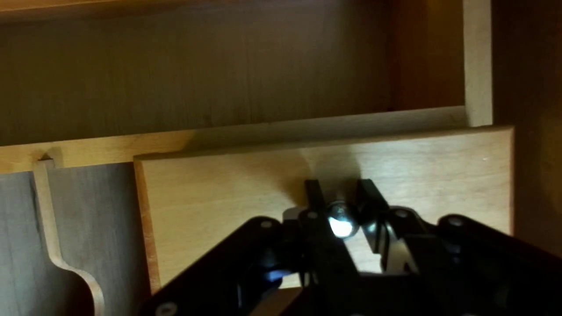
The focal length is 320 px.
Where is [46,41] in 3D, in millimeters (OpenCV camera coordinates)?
(-254, -126, 345)

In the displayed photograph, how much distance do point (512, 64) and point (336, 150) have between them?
241 millimetres

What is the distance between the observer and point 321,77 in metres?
0.348

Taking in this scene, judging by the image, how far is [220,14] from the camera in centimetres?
34.5

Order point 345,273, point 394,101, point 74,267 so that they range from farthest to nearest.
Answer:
point 394,101 → point 74,267 → point 345,273

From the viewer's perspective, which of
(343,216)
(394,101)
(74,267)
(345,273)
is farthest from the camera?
(394,101)

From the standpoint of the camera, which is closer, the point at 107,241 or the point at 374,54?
the point at 107,241

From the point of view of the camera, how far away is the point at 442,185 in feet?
0.603

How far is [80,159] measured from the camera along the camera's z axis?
0.700ft

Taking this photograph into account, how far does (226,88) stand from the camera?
34.9cm

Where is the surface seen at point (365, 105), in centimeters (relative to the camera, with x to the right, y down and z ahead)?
(8.8, -5.9, 34.6)

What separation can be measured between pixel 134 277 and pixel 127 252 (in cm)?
2.5

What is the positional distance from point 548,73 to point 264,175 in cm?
25.3

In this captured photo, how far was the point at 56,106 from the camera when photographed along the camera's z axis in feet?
1.151

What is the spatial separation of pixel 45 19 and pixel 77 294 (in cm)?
28.0

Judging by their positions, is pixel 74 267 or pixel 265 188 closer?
pixel 265 188

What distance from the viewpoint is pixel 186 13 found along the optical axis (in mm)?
345

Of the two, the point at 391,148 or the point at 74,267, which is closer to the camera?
the point at 391,148

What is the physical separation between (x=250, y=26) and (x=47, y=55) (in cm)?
22.0

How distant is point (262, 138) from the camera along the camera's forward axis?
8.32 inches

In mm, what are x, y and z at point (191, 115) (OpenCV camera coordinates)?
(-100, -48, 350)

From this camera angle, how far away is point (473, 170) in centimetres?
18.3

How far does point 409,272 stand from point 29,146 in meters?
0.239
